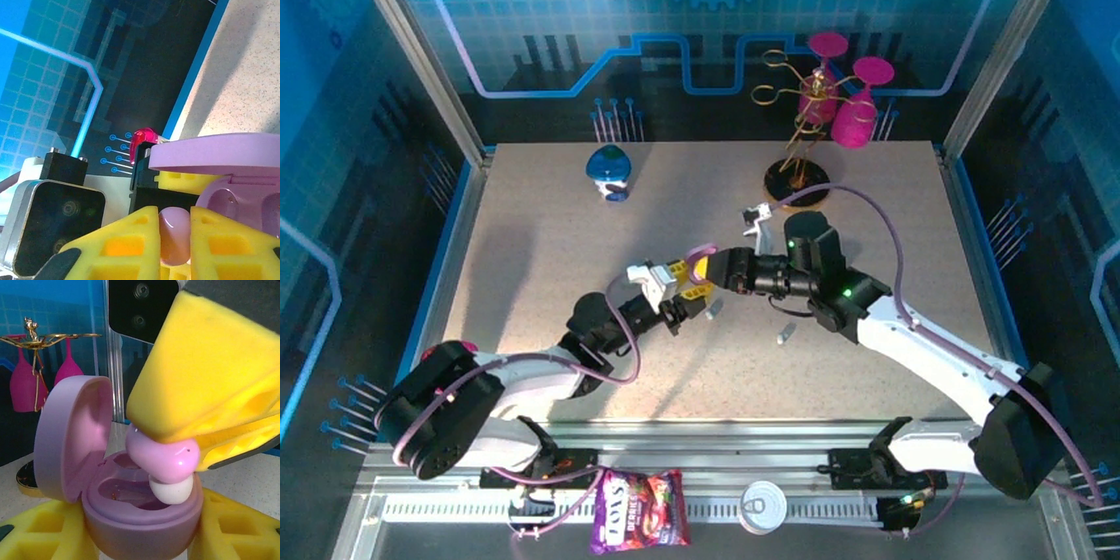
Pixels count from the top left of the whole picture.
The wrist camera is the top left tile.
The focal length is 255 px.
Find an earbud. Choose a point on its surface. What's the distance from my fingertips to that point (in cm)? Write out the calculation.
Where the fingertips would meet: at (175, 221), depth ~ 9.3 cm
Earbud: at (172, 241), depth ~ 8.3 cm
Ahead = object depth - fingertip depth = 8.3 - 9.3 = -1.0 cm
Right of the fingertips ~ -0.1 cm
Down from the fingertips ~ 0.3 cm
Straight-line distance = sqrt(ahead**2 + right**2 + down**2) = sqrt((-1.0)**2 + (-0.1)**2 + 0.3**2) = 1.0 cm
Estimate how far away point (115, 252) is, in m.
0.072
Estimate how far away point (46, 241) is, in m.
0.116
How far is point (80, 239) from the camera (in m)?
0.068
